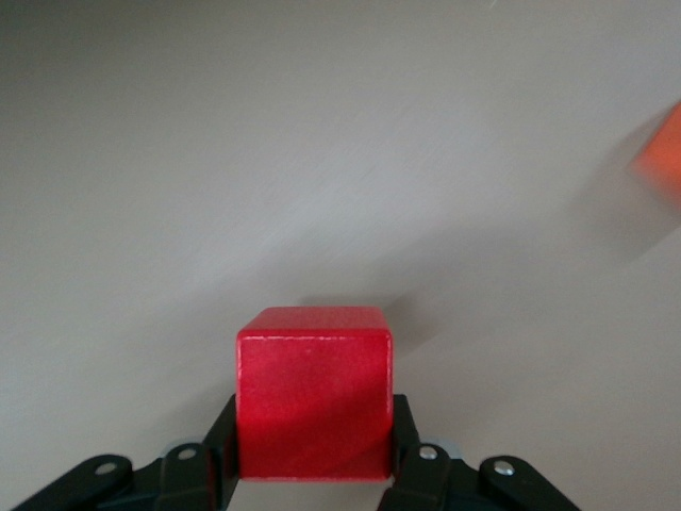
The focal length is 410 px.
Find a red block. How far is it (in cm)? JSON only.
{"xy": [315, 364], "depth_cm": 13.0}
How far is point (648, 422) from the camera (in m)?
0.234
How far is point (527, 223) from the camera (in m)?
0.232
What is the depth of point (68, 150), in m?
0.221
